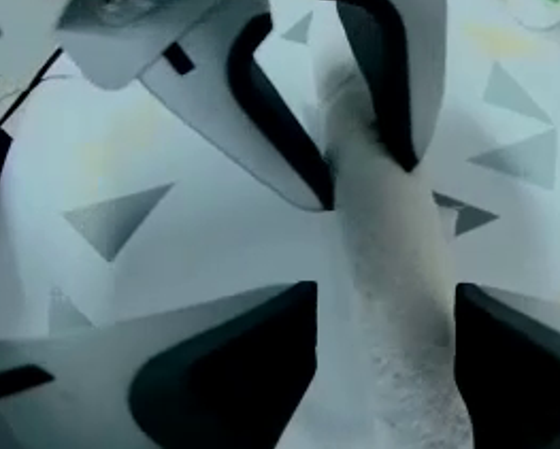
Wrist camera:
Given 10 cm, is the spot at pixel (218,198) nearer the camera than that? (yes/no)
No
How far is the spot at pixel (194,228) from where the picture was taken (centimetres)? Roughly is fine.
19 cm
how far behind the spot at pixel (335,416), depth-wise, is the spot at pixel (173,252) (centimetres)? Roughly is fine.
5 cm
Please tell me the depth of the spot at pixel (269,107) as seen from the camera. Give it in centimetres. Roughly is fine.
11 cm
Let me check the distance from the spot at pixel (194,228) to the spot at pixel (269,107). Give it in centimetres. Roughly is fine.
9 cm
